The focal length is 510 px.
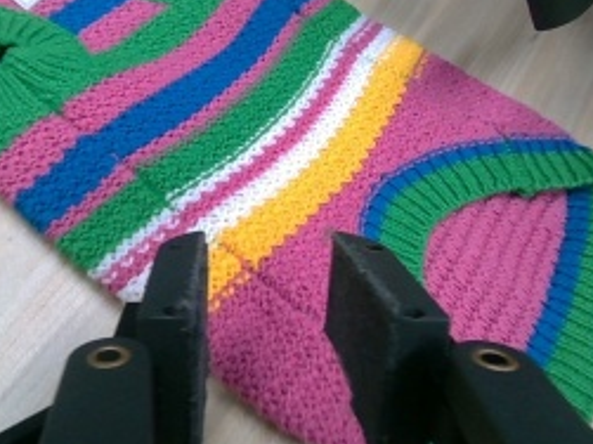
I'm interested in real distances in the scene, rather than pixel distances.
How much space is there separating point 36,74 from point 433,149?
140 mm

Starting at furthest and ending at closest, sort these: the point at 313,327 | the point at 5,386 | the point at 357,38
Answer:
1. the point at 357,38
2. the point at 313,327
3. the point at 5,386

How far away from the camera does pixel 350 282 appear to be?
9.4cm

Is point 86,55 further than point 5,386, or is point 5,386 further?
point 86,55

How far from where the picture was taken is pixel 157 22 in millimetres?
197

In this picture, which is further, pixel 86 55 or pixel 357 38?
pixel 357 38

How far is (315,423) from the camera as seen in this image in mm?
132

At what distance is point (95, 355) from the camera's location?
2.61 inches

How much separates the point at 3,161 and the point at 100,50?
0.058 m

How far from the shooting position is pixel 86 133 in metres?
0.158

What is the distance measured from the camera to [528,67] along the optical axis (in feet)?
0.831

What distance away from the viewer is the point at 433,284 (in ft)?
0.547

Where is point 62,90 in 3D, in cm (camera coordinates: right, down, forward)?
(-7.7, -4.3, 16.1)

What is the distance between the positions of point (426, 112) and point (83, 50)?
129 mm

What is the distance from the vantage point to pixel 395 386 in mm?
77

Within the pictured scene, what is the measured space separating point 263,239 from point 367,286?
0.073m

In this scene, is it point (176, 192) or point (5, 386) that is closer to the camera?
point (5, 386)

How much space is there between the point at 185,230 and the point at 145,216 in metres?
0.013

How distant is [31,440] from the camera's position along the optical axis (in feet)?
0.201

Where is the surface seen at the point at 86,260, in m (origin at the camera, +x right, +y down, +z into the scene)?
(-0.060, 0.011, 0.139)

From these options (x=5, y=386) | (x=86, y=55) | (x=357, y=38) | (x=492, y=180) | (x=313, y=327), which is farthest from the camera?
(x=357, y=38)

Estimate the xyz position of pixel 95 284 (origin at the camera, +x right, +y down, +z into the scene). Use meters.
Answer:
(-0.058, 0.018, 0.141)

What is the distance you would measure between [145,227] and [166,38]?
0.283 ft
